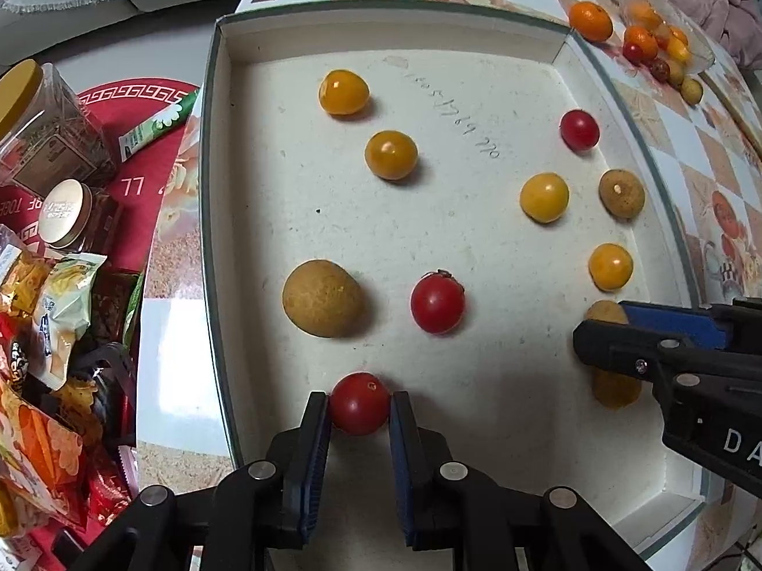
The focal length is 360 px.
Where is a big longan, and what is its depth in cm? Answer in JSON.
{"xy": [322, 298], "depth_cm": 11.4}
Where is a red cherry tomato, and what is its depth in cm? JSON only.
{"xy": [359, 403], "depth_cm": 11.0}
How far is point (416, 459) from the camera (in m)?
0.082
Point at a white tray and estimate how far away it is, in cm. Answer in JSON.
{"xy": [474, 40], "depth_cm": 15.8}
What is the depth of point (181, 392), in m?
0.131
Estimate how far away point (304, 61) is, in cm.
15.5
